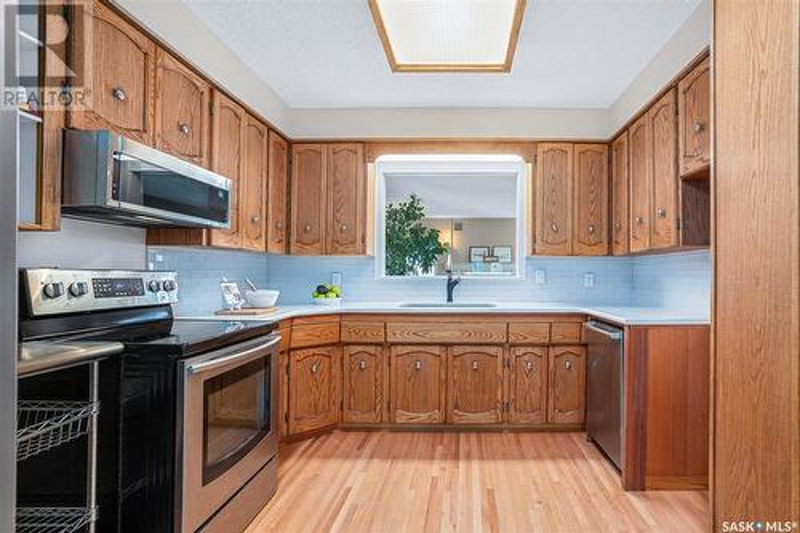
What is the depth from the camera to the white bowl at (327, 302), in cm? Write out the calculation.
Opposite edges: (313, 302), (342, 302)
Physical size across the view ≈ 21.6 cm
Apparent size = 342 - 313 = 29 px
Focal length ≈ 490 px
Distance = focal length × physical size / apparent size = 490 × 21.6 / 29 = 365.0 cm
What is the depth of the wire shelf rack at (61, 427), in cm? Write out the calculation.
Opposite edges: (17, 411), (96, 411)
Physical size across the view ≈ 20.1 cm
Apparent size = 96 - 17 = 79 px
Distance = focal length × physical size / apparent size = 490 × 20.1 / 79 = 124.7 cm
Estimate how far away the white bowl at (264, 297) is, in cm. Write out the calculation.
Opposite edges: (244, 294), (279, 294)
Physical size across the view ≈ 22.0 cm
Apparent size = 279 - 244 = 35 px
Distance = focal length × physical size / apparent size = 490 × 22.0 / 35 = 308.0 cm
